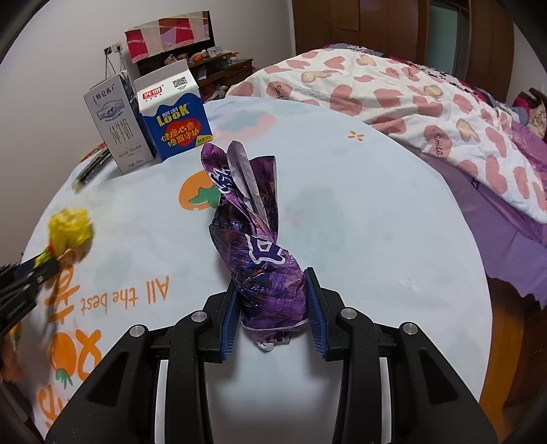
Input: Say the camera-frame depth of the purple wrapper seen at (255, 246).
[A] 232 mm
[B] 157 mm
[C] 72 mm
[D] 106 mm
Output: [D]
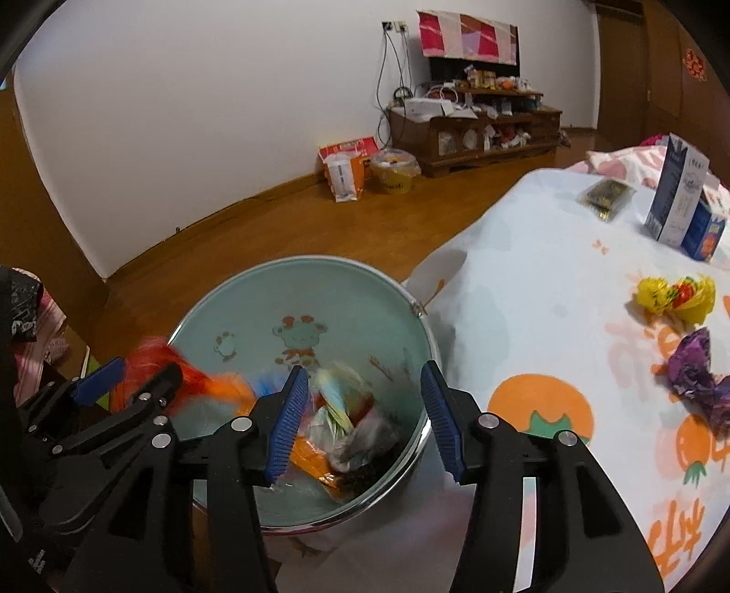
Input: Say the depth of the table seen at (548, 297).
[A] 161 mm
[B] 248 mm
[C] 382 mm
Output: [A]
